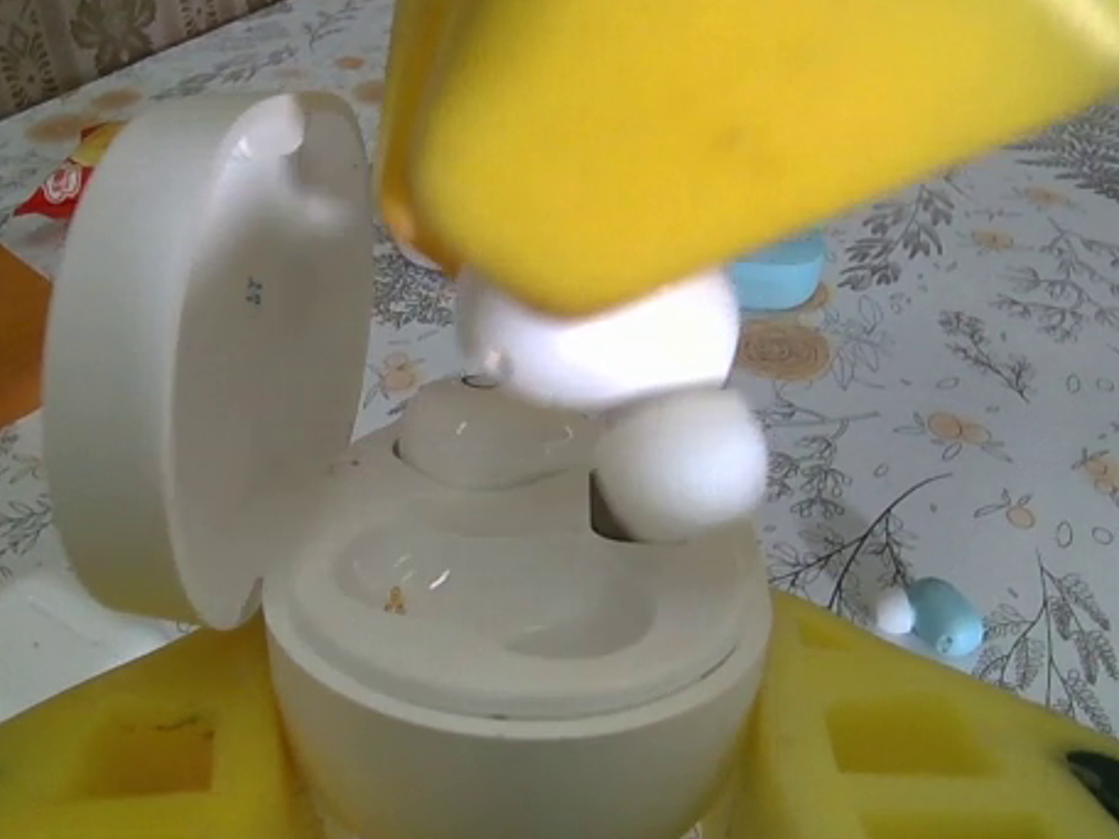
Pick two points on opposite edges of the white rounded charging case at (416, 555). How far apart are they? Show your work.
True span ≈ 5.7 cm
Edges: (81, 205), (679, 831)
Span in the image = sqrt((679 - 81)^2 + (831 - 205)^2) = 866 px
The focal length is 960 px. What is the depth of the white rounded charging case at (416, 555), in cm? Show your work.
Depth = focal length * true span / span in the image = 960 * 5.7 / 866 = 6.3 cm
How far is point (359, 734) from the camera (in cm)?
6.0
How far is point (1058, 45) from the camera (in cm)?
4.2
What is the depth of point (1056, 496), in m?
0.297
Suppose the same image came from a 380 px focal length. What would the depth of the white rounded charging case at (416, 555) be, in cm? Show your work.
Depth = focal length * true span / span in the image = 380 * 5.7 / 866 = 2.5 cm
